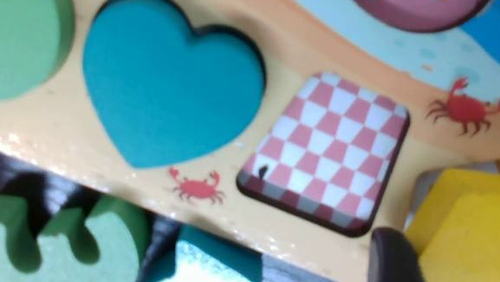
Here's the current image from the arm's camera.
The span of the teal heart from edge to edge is 36 mm.
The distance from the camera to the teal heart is 107 mm.
